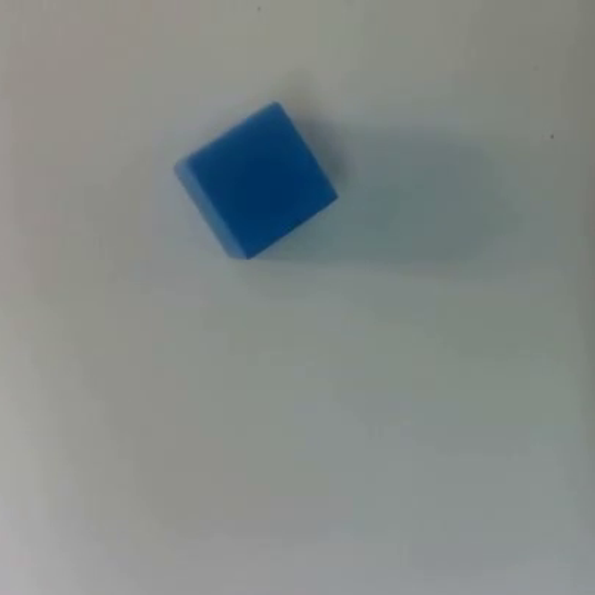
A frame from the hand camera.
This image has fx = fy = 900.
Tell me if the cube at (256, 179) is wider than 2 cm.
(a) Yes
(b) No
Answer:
a
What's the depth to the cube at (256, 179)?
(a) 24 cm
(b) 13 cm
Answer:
a
